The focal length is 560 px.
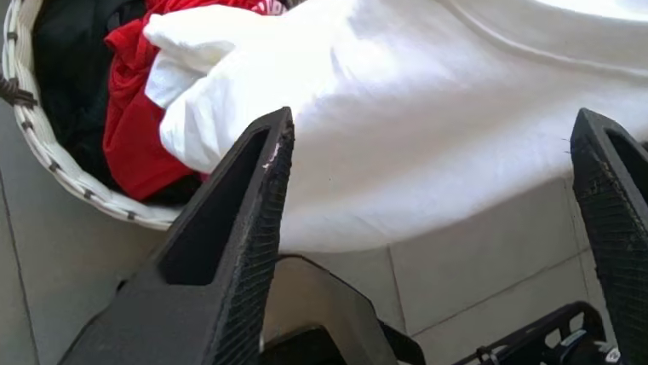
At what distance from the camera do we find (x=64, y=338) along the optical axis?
82.6 centimetres

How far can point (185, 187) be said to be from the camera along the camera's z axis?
0.64 metres

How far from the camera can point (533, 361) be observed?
622mm

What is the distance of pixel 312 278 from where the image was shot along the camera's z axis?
0.75 metres

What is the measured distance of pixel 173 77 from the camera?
55.0 centimetres
